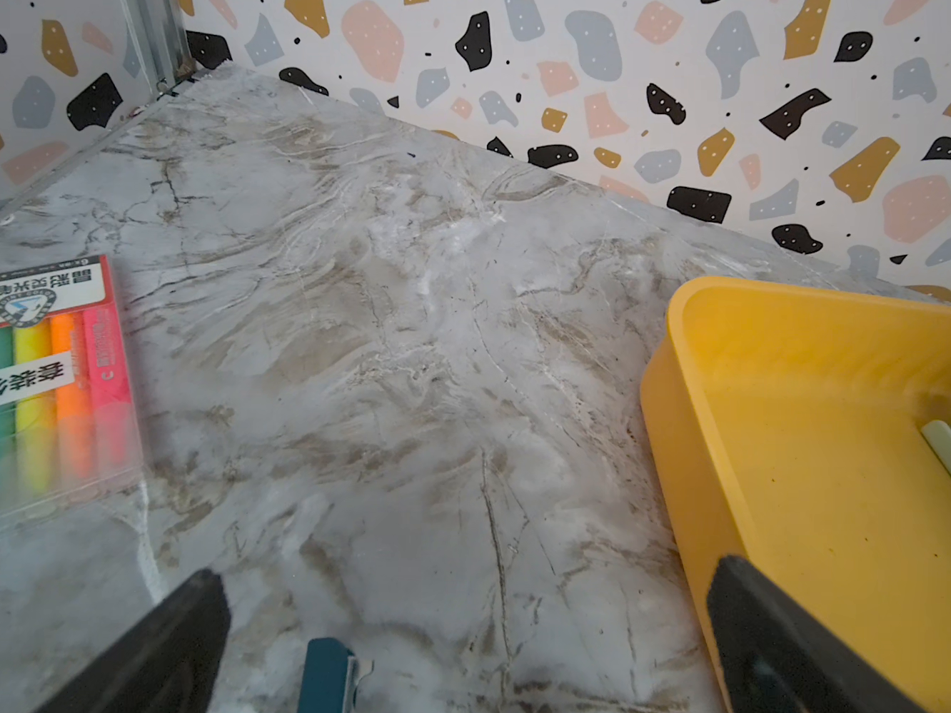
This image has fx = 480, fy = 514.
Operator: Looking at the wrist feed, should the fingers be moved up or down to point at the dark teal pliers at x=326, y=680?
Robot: down
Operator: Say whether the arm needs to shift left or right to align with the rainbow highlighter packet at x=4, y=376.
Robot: left
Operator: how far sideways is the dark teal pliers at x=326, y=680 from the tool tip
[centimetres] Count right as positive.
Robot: -4.6
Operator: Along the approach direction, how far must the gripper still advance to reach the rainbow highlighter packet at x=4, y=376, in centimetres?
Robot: 12.3
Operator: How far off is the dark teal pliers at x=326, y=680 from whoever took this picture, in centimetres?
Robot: 16.8
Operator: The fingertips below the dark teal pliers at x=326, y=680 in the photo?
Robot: no
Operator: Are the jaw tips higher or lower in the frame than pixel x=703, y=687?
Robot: higher
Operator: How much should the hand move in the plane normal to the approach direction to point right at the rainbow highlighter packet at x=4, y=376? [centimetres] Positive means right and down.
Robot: (-20.8, 3.3)
